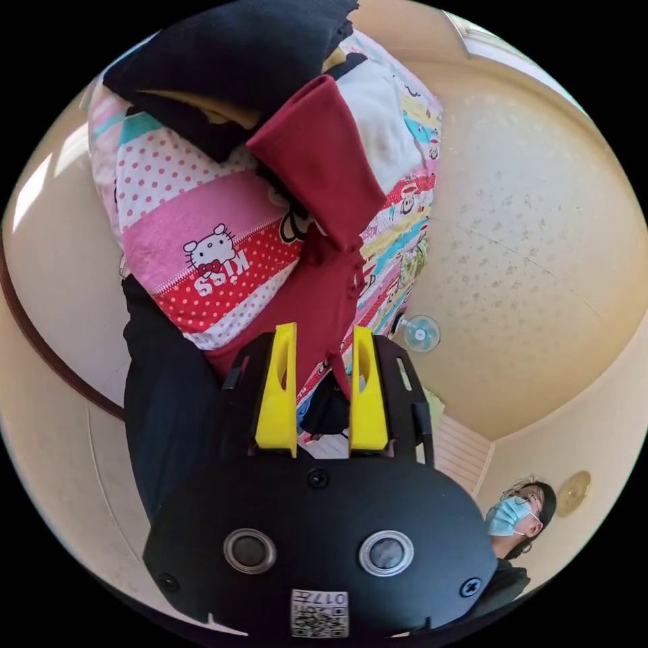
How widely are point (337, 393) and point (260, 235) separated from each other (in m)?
0.863

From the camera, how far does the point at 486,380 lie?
1.816 m

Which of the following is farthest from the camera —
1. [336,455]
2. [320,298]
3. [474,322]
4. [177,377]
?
[336,455]

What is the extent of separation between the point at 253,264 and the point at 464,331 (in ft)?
6.897

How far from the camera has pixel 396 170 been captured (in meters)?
0.268

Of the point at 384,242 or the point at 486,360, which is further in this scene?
the point at 486,360

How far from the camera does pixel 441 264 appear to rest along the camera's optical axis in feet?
4.866

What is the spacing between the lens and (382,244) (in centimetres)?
81.0

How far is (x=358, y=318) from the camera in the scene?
99.2 centimetres

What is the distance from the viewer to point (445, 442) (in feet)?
7.641

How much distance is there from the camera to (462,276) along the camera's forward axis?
55.55 inches

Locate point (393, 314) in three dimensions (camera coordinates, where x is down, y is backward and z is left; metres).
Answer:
(-0.149, -1.657, -0.599)

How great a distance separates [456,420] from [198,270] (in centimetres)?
368.6

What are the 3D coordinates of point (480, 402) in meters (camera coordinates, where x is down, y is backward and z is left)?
(1.014, -2.050, -2.176)

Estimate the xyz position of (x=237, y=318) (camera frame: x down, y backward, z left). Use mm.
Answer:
(-25, -383, 192)

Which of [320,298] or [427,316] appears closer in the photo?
[320,298]

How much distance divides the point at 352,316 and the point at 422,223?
1.013 metres

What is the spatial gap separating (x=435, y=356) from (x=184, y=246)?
2.562 m

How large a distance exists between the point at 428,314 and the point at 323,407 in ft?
5.171

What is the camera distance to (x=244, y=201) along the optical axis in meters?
0.275

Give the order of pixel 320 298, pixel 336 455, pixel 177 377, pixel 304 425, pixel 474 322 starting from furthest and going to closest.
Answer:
pixel 336 455 → pixel 474 322 → pixel 304 425 → pixel 320 298 → pixel 177 377

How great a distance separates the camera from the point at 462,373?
6.668ft

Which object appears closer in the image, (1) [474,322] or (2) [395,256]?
(2) [395,256]
